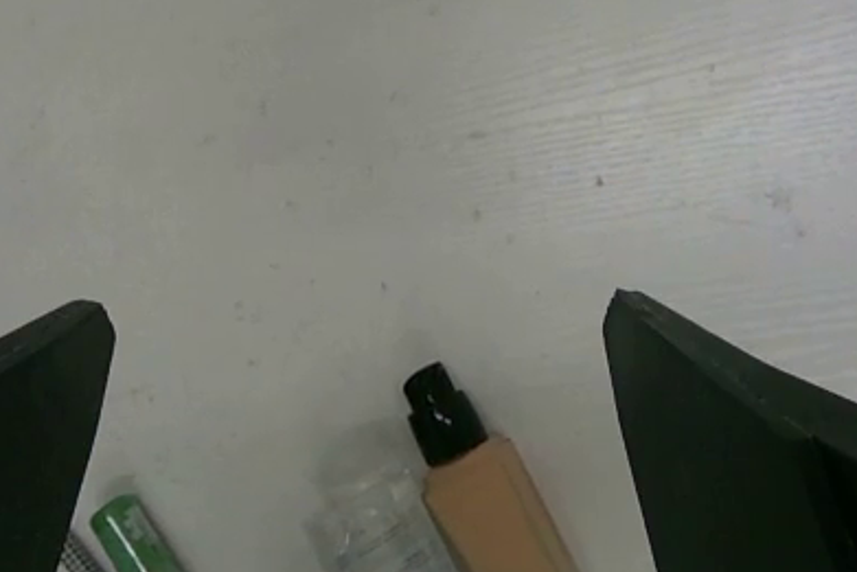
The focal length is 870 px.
What does the black cap at (437, 410) measure across (m)?
=> Around 0.022 meters across.
